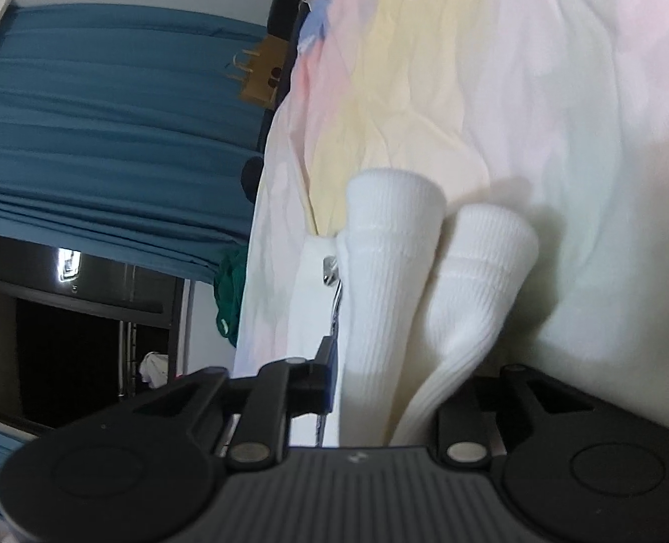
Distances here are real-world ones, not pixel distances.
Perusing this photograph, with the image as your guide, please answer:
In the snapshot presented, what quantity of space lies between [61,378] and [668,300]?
2516 mm

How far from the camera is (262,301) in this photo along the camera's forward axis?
576 mm

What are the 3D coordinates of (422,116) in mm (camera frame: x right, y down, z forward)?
(53, -95, 209)

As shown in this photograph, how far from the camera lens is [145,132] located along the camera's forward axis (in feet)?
5.171

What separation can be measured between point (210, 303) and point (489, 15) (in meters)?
1.849

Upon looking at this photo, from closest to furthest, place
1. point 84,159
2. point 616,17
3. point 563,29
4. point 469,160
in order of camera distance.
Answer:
1. point 616,17
2. point 563,29
3. point 469,160
4. point 84,159

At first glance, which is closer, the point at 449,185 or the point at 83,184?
the point at 449,185

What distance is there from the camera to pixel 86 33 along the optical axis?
1.380m

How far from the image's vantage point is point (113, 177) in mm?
1555

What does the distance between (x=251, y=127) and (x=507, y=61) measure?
179.6cm

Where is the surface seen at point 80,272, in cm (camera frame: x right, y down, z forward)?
(-141.1, 1.9, 170.1)

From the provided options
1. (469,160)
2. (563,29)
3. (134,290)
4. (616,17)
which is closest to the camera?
(616,17)

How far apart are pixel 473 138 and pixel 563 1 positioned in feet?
0.266

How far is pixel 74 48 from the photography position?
137.1 centimetres

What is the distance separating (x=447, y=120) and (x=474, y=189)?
0.171 ft

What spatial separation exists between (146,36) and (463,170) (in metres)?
2.127

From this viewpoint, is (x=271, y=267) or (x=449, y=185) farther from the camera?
(x=271, y=267)

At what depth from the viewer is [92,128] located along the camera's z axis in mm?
1476

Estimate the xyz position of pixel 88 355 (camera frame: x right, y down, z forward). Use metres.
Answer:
(-1.457, 0.499, 1.795)

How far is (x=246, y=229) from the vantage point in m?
1.778

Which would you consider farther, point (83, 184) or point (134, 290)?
point (134, 290)

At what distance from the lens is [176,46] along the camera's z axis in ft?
5.204

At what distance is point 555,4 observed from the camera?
0.100m
